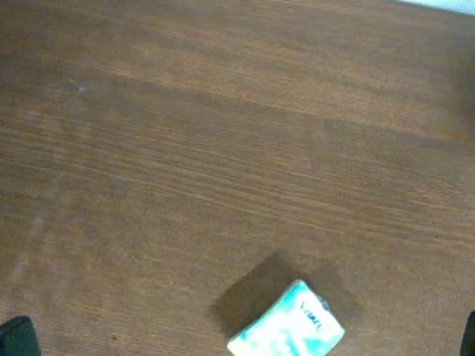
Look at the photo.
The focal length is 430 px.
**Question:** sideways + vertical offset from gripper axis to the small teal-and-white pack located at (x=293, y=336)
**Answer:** Right 1.2 in, down 6.6 in

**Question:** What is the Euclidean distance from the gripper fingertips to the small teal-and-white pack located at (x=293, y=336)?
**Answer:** Approximately 9.4 in

